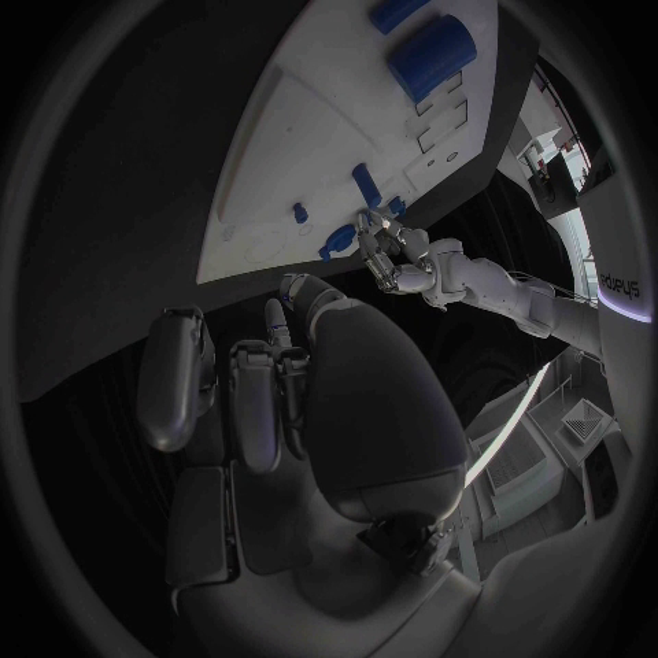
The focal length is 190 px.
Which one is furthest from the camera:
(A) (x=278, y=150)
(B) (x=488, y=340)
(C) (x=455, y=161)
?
(B) (x=488, y=340)

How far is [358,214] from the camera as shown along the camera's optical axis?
0.923 ft

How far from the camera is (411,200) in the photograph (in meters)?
0.321

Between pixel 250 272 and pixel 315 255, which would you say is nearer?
pixel 250 272

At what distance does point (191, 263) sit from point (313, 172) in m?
0.152

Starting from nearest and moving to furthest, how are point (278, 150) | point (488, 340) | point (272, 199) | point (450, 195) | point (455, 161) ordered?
point (278, 150)
point (272, 199)
point (455, 161)
point (450, 195)
point (488, 340)

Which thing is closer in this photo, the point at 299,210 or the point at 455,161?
the point at 299,210

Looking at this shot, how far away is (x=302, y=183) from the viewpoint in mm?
142

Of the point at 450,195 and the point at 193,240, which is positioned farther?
the point at 450,195

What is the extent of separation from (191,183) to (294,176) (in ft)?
0.267

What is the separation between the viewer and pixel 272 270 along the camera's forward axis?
12.28 inches

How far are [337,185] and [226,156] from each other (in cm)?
11.3

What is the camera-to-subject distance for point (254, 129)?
79 millimetres

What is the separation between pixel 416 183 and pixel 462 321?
3.011ft

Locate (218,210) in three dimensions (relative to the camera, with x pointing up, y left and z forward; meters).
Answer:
(0.077, 0.087, 0.124)

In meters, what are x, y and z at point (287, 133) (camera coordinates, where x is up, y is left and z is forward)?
(0.101, 0.024, 0.092)

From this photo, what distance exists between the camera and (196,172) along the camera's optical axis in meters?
0.094

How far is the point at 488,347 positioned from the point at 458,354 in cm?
24.3

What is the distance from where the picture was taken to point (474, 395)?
941 millimetres

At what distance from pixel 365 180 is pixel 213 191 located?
13.9 cm

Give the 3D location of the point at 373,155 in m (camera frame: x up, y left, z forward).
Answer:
(0.138, -0.049, 0.149)

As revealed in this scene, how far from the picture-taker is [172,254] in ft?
0.453

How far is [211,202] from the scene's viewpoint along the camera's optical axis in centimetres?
12.6
